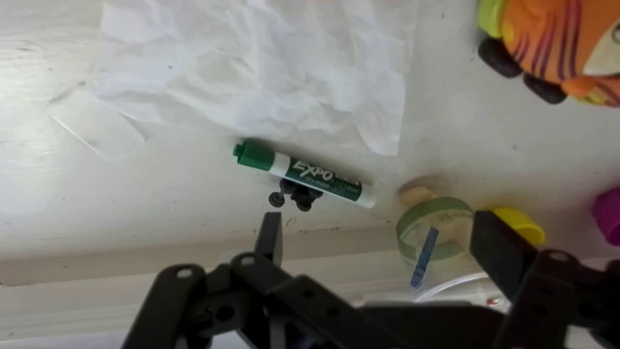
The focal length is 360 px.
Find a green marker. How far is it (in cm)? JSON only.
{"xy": [285, 166], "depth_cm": 25.9}
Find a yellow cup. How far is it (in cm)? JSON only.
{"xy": [528, 229], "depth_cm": 31.3}
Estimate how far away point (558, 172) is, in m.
0.306
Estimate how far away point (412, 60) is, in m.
0.226
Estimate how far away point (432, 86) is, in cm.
23.9
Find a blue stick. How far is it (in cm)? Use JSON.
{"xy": [433, 233], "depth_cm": 25.1}
